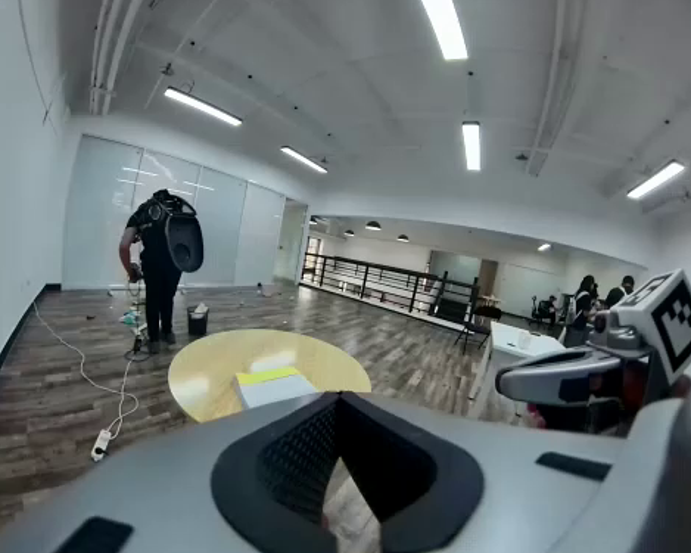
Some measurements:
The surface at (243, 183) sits 411 cm from the camera.
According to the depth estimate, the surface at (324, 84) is 268 cm from the camera.
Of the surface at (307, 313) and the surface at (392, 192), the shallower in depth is the surface at (307, 313).
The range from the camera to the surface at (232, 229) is 408 cm.
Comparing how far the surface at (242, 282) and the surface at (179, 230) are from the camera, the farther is the surface at (242, 282).
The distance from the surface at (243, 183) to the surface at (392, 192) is 309 cm.
